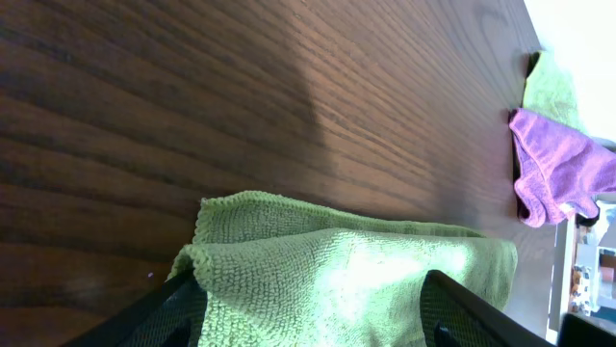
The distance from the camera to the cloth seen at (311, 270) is twelve centimetres.
